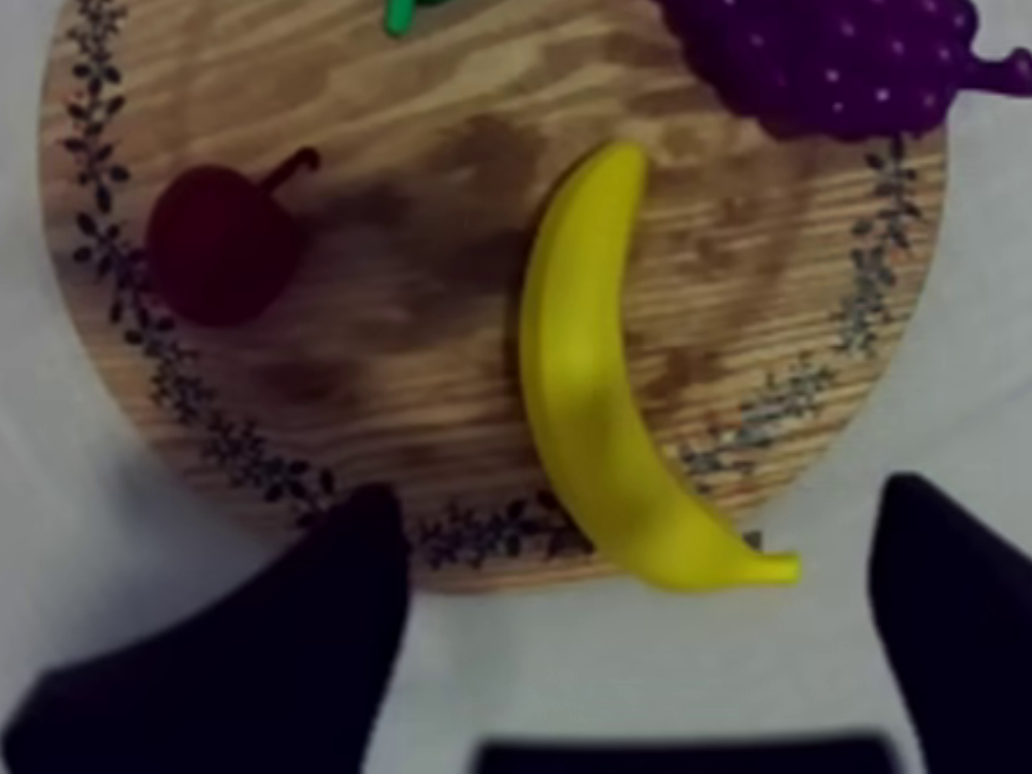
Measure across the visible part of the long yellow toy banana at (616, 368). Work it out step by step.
Real size ~ 13.7 cm
Endpoints: (553, 201), (701, 592)
Size in pixels = sqrt((701 - 553)**2 + (592 - 201)**2) = 418 px
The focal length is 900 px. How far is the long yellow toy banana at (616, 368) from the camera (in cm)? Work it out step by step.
Distance from the camera = focal length * real size / size in pixels = 900 * 13.7 / 418 = 29.5 cm
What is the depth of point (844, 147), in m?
0.316
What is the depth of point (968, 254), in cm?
33.7
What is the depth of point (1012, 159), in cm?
33.8
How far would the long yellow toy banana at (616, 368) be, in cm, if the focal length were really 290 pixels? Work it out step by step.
Distance from the camera = focal length * real size / size in pixels = 290 * 13.7 / 418 = 9.5 cm
